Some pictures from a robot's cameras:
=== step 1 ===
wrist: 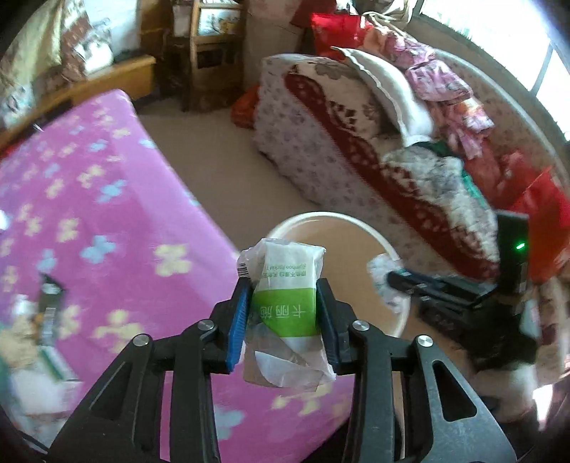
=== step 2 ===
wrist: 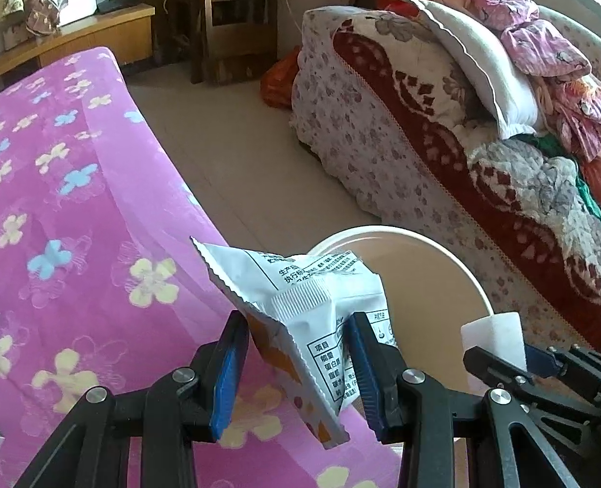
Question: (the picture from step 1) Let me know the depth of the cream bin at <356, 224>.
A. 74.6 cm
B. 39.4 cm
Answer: B

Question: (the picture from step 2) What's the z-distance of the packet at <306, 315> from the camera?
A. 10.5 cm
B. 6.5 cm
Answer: A

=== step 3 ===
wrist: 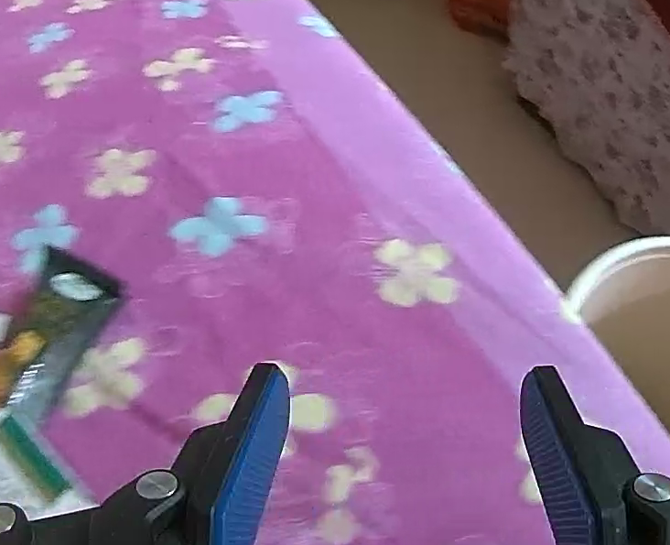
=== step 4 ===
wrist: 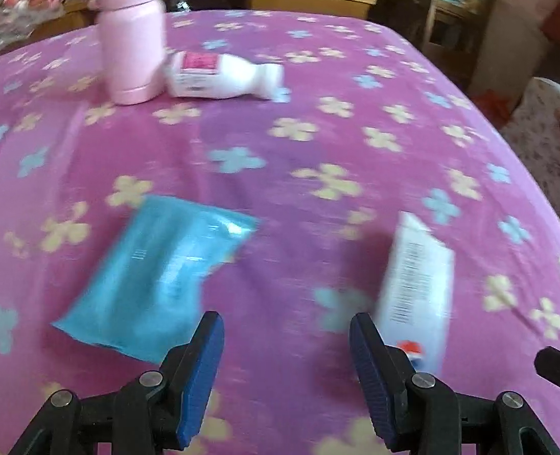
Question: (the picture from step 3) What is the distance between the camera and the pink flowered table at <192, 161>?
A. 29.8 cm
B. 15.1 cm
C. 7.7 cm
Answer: A

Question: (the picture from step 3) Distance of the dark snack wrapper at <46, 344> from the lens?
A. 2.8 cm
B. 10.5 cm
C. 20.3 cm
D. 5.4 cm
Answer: C

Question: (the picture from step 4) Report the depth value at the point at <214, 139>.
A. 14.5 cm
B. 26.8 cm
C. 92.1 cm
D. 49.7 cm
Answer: B

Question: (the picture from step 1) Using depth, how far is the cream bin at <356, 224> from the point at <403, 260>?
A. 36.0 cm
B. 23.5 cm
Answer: A

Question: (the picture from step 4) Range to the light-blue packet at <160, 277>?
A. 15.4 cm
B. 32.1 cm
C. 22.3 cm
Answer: A

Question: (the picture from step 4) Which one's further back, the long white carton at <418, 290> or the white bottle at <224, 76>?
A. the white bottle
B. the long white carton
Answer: A

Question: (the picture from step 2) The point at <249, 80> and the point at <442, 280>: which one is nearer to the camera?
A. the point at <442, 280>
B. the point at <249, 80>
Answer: A

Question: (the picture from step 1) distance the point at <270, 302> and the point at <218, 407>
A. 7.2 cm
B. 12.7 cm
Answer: B

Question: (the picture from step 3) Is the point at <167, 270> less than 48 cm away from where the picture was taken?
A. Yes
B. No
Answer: A

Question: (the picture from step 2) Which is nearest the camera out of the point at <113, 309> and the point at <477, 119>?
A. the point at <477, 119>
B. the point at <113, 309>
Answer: B

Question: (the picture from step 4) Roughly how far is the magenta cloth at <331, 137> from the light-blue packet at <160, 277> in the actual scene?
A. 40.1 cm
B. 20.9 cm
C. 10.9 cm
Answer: B

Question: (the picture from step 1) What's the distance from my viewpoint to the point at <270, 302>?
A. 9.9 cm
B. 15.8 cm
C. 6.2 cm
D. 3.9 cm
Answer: A

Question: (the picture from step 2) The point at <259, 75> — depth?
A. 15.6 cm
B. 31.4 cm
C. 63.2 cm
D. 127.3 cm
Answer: D

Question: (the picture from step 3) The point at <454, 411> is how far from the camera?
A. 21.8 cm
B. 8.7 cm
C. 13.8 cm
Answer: A

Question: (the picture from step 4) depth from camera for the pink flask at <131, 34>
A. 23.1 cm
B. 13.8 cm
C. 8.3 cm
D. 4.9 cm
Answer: A

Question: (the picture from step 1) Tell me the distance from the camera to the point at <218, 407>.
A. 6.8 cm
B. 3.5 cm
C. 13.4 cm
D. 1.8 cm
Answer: C

